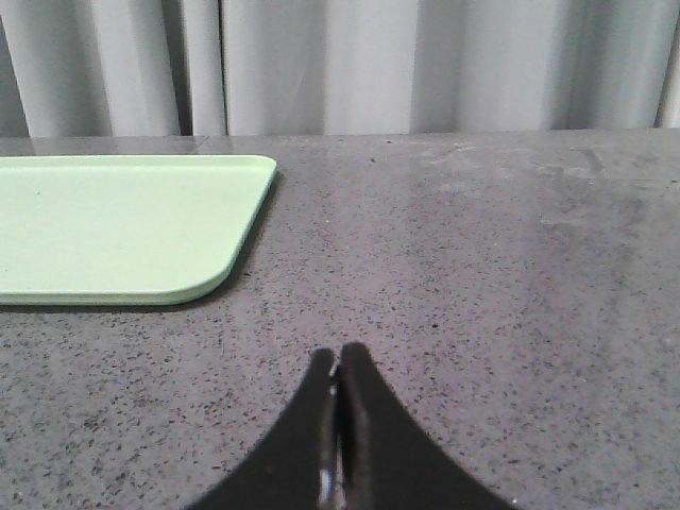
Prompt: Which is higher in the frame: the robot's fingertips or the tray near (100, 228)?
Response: The tray near (100, 228).

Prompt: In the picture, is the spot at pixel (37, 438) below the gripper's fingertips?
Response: Yes.

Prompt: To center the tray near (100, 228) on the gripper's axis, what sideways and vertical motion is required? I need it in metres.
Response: 0.182 m to the left; 0.058 m down.

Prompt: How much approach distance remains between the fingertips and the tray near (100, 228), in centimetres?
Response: 27.4 cm.

